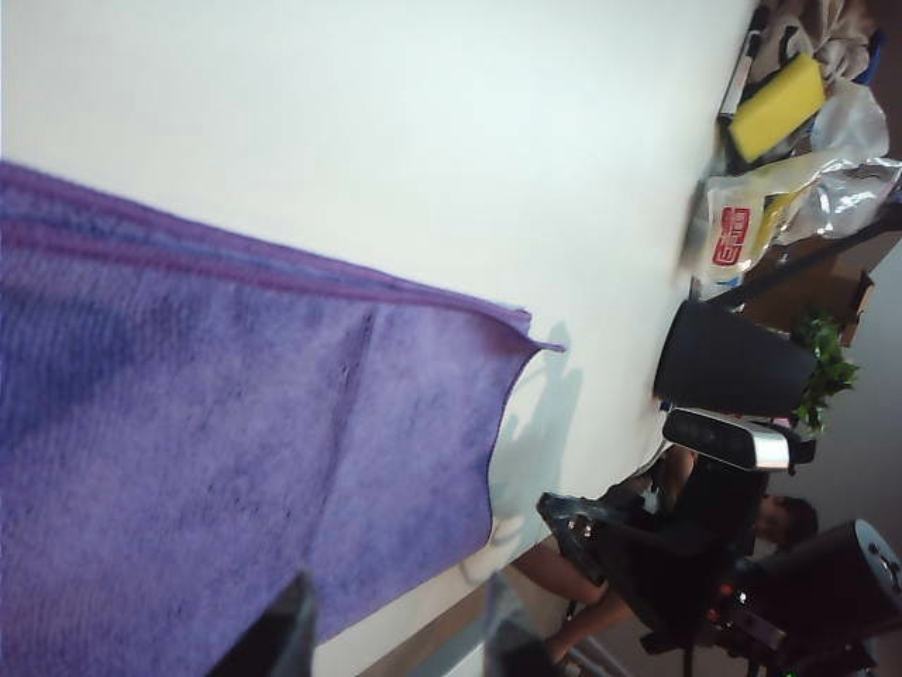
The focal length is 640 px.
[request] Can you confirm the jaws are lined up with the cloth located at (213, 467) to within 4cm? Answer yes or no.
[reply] No
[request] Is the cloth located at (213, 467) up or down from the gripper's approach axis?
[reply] You'd move down.
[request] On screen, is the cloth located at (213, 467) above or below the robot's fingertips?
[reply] The cloth located at (213, 467) appears above the robot's fingertips in the image.
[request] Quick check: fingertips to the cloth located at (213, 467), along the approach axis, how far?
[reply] Close to 7.9cm.
